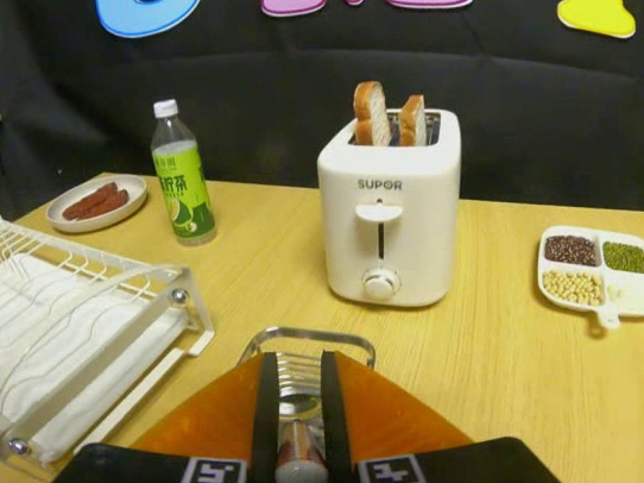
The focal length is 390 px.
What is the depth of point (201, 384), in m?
0.291
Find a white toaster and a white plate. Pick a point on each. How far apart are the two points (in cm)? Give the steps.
White toaster: pixel (386, 182), depth ~ 30.2 cm
White plate: pixel (128, 182), depth ~ 71.8 cm
Difference in the image plane ~ 41.5 cm
Depth difference = 71.8 - 30.2 = 41.6 cm
Total distance = sqrt(difference in the image plane**2 + depth difference**2) = sqrt(41.5**2 + 41.6**2) = 58.8 cm
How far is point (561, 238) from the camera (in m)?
0.402
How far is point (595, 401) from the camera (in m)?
0.205
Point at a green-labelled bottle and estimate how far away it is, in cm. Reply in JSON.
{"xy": [176, 146], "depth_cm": 45.8}
